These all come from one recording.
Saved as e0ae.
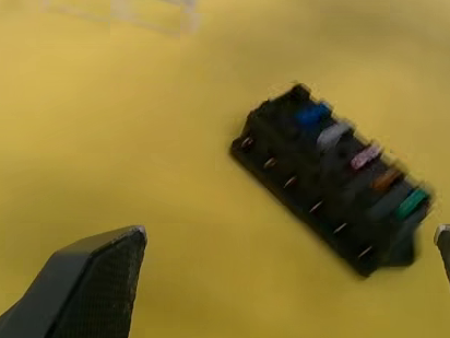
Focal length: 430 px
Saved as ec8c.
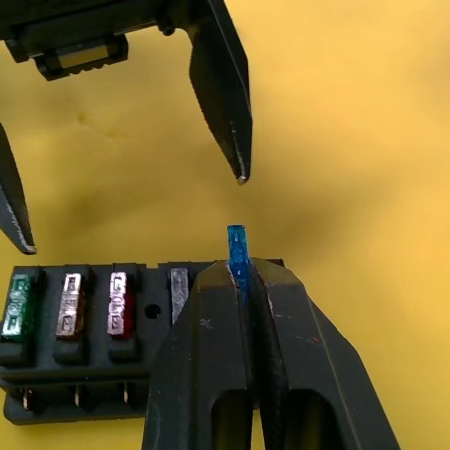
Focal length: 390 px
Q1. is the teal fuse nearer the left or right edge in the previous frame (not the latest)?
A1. right

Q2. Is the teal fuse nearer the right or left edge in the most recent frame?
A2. left

